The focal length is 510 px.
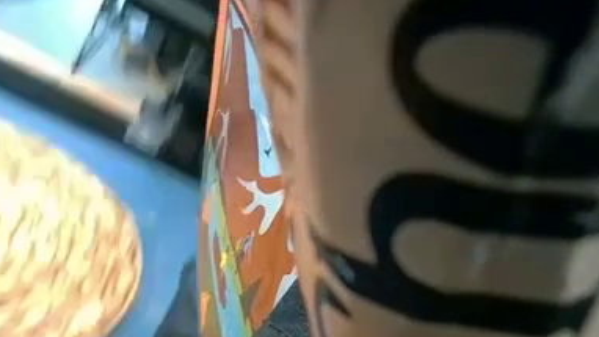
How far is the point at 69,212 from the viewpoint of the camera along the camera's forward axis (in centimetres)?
49.4

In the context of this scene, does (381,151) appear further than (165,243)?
No

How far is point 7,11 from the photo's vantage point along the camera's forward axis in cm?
276.6

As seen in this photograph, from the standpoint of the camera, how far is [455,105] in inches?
1.69

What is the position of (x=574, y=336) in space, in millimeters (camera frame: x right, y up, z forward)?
(27, -17, 50)

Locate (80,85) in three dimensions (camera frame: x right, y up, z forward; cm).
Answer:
(-32.9, 12.4, 75.9)

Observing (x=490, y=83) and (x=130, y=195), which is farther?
(x=130, y=195)

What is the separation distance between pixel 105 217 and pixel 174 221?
0.315 ft

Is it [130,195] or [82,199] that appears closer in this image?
[82,199]

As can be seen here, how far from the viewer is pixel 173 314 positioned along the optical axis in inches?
14.74

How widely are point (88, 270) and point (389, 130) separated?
45.1 cm

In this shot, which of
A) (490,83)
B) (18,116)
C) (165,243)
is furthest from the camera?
(18,116)

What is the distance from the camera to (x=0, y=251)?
1.335ft

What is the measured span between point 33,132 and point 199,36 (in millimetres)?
463

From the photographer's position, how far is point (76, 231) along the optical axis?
18.78 inches

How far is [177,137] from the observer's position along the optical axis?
73.2 cm

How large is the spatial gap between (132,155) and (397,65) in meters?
0.681

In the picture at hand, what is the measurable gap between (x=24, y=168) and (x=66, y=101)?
203mm

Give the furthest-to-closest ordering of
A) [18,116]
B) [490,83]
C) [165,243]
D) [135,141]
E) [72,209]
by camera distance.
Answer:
[135,141] → [18,116] → [165,243] → [72,209] → [490,83]

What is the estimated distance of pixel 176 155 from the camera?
722 millimetres

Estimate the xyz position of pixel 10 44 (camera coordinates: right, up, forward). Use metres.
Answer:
(-0.430, 0.184, 0.749)

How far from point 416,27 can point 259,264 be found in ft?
0.351

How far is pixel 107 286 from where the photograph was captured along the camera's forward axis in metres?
0.437
